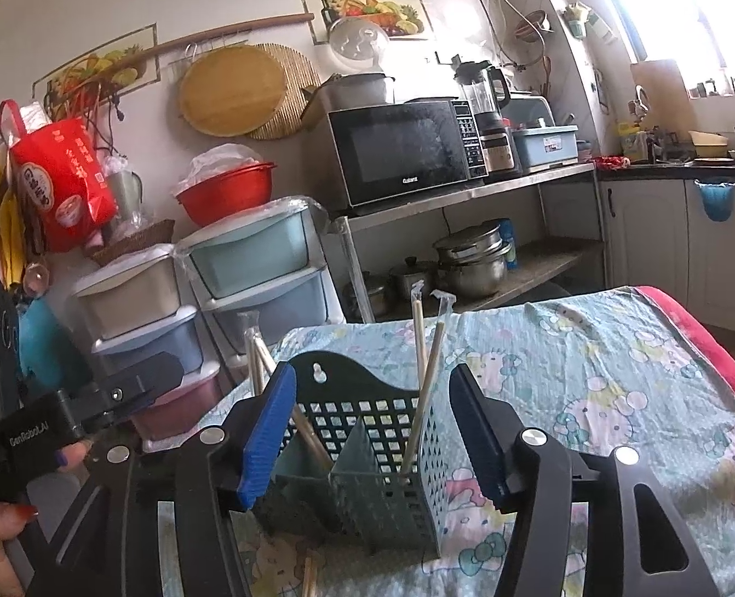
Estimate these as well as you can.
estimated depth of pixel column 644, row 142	1009mm
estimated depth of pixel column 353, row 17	1024mm
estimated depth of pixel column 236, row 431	82mm
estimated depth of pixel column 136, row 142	851mm
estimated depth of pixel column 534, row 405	336mm
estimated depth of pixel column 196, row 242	705mm
